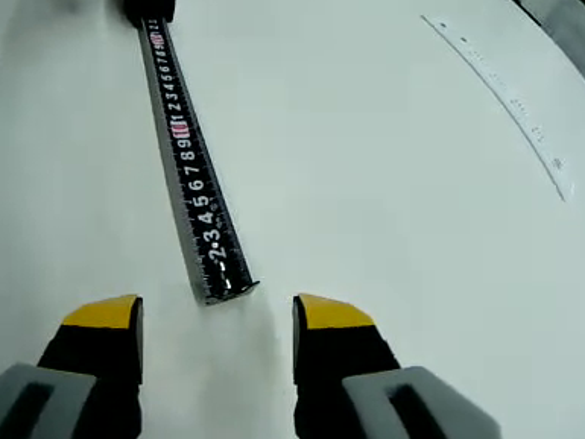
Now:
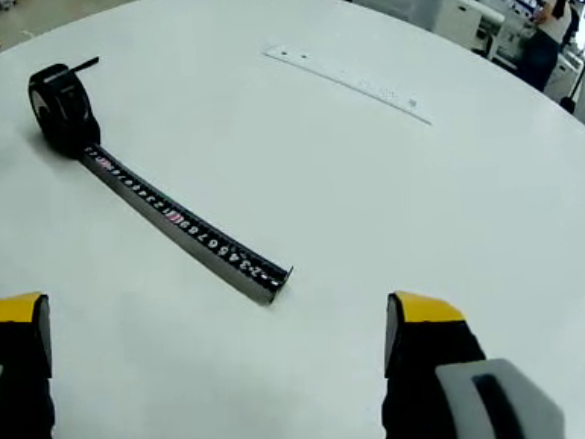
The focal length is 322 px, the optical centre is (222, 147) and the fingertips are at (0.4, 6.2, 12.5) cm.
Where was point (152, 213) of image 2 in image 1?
[160, 113]
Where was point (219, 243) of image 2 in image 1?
[203, 189]
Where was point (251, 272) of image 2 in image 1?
[210, 251]
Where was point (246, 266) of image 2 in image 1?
[211, 238]
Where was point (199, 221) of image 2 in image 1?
[203, 149]
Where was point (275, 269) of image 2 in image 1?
[242, 267]
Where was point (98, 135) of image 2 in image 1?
[170, 11]
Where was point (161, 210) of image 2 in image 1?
[171, 114]
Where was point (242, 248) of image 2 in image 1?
[224, 213]
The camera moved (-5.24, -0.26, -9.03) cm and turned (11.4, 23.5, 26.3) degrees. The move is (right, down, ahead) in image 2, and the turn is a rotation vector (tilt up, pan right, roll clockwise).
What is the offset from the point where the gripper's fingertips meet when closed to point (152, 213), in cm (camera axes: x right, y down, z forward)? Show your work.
Same point in image 1: (160, 113)
Lens distortion: small
Corrected for the turn = (160, 113) rotated by (-11.4, -23.5, -26.3) degrees = (10, 247)
Shift in x = 10 - 152 = -142 px
Pixels from centre = 10 - 222 = -212 px
Depth = (focal length · move right - pixels from centre · move ahead) / shift = (322 · (-5.24) - (-212) · (-9.03)) / (-142) = (-1687.28 - 1914.36) / (-142) = -3601.64 / (-142) = 25.4 cm
Right of the camera ≈ -5.7 cm
Down from the camera ≈ 5.4 cm
Offset = (right, down, depth) - fingertips = (-5.7, 5.4, 25.4) - (0.4, 6.2, 12.5) = (-6.1, -0.8, 12.9) cm
Between the fingers? no
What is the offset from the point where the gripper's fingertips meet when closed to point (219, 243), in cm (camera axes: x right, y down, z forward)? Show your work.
Same point in image 1: (203, 189)
Lens distortion: small
Corrected for the turn = (203, 189) rotated by (-11.4, -23.5, -26.3) degrees = (100, 302)
Shift in x = 100 - 219 = -119 px
Pixels from centre = 100 - 222 = -122 px
Depth = (focal length · move right - pixels from centre · move ahead) / shift = (322 · (-5.24) - (-122) · (-9.03)) / (-119) = (-1687.28 - 1101.66) / (-119) = -2788.94 / (-119) = 23.4 cm
Right of the camera ≈ -0.2 cm
Down from the camera ≈ 7.2 cm
Offset = (right, down, depth) - fingertips = (-0.2, 7.2, 23.4) - (0.4, 6.2, 12.5) = (-0.6, 1.0, 10.9) cm
Between the fingers? no
